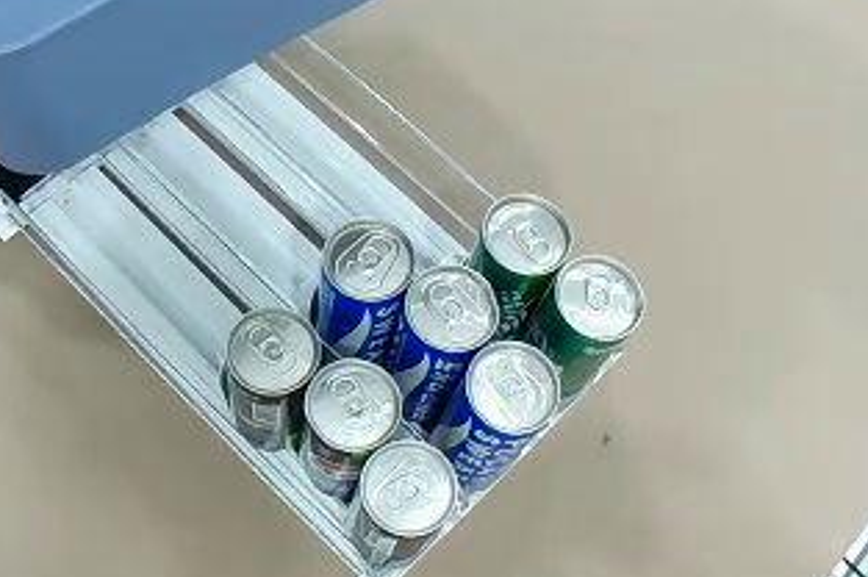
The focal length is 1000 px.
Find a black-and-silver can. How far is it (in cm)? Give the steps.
Position in the image: (356, 398)
Endpoints: (307, 396), (378, 449)
Span in pixels = sqrt((378 - 307)^2 + (449 - 396)^2) = 89 px
Real span ≈ 4.7 cm
Depth = focal length * real span / span in pixels = 1000 * 4.7 / 89 = 52.8 cm
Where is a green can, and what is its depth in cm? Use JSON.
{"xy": [594, 306], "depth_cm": 53.3}
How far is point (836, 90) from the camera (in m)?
0.758
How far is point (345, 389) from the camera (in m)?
0.530
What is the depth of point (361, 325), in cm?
55.6
